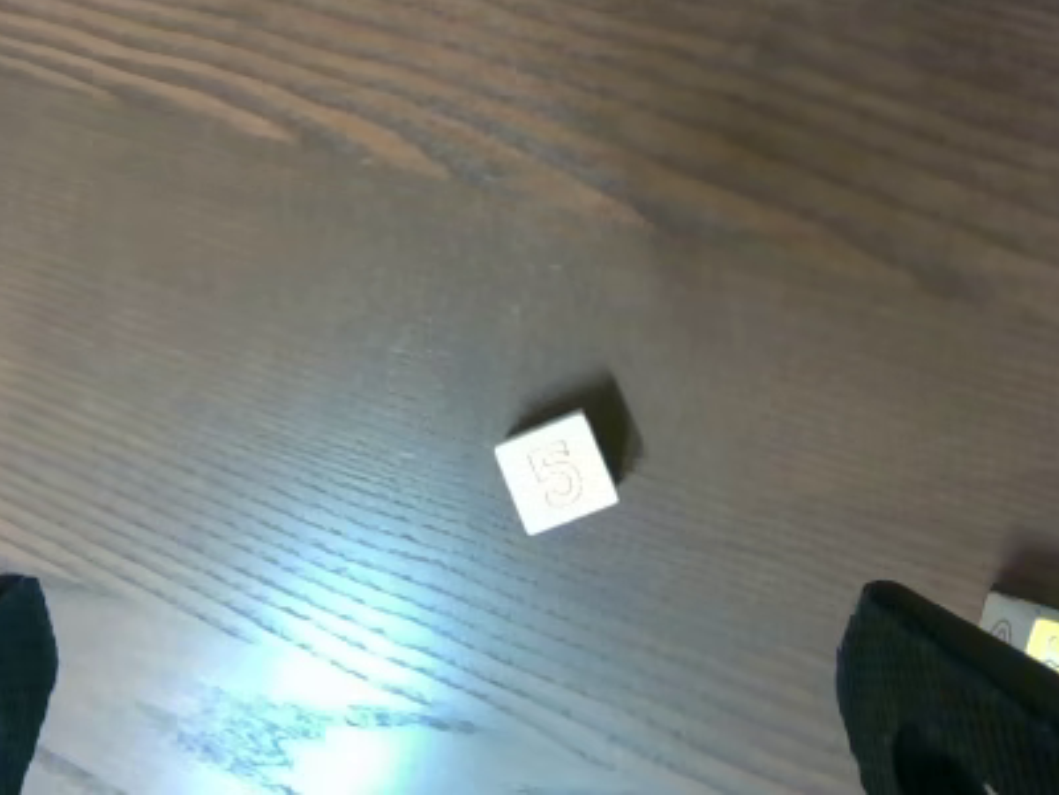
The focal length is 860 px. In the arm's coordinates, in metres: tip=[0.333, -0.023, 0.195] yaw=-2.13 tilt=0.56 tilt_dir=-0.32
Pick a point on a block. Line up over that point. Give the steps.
Block: pixel (557, 475)
Spot straight below the gripper: (519, 474)
Gap right in the picture ≈ 0.012 m
Gap up in the picture ≈ 0.000 m
Picture right, in the arm's axes = (cos(yaw), sin(yaw)) = (cos(-2.13), sin(-2.13)) = (-0.531, -0.848)
Picture up, in the arm's axes = (-sin(yaw), cos(yaw)) = (0.848, -0.531)
Move = gap right × picture right + gap up × picture up = 0.012 × (-0.531, -0.848) + 0.000 × (0.848, -0.531) = (-0.006, -0.010) m
Target = tip + move = (0.333, -0.023) + (-0.006, -0.010) = (0.327, -0.033) m
Distance to move = √((-0.006)² + (-0.010)²) = 0.012 m
Lined up before moving (within 0.02 m)? 0.012 < 0.02, so yes
